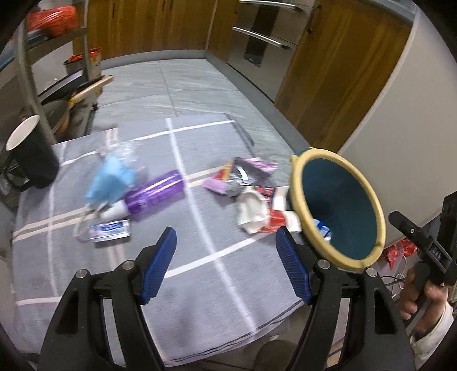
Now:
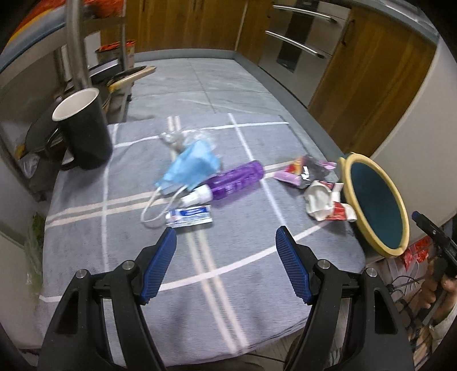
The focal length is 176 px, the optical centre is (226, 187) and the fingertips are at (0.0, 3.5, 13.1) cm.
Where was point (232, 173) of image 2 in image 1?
[146, 186]
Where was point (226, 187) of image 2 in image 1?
[139, 202]
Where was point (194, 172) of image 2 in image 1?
[110, 188]
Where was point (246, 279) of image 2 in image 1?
[159, 296]
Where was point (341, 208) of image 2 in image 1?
[281, 217]
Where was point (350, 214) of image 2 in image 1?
[292, 224]
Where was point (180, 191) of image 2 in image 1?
[100, 207]
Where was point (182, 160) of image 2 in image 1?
[100, 177]
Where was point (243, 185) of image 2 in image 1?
[159, 197]
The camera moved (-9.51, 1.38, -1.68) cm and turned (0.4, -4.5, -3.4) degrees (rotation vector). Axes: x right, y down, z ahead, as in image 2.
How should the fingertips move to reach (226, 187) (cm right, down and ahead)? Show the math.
Same point in image 1: (139, 202)
Lens distortion: too large to triangulate
Estimated depth ≈ 23.0 cm
Right of the camera = (x - centre x) · depth / focal length = (226 - 226) · 23.0 / 176 = 0.0 cm
Down from the camera = (y - centre y) · depth / focal length = (187 - 187) · 23.0 / 176 = 0.0 cm
From the fingertips = (right, down, depth) - fingertips = (0.0, 0.0, 23.0) - (0.0, 3.5, 13.1) = (0.0, -3.5, 9.9) cm
Between the fingers? no
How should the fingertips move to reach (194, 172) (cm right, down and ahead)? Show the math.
Same point in image 1: (110, 188)
Lens distortion: too large to triangulate
Estimated depth ≈ 22.1 cm
Right of the camera = (x - centre x) · depth / focal length = (194 - 226) · 22.1 / 176 = -4.0 cm
Down from the camera = (y - centre y) · depth / focal length = (172 - 187) · 22.1 / 176 = -1.9 cm
From the fingertips = (right, down, depth) - fingertips = (-4.0, -1.9, 22.1) - (0.0, 3.5, 13.1) = (-4.0, -5.4, 9.0) cm
Between the fingers? no
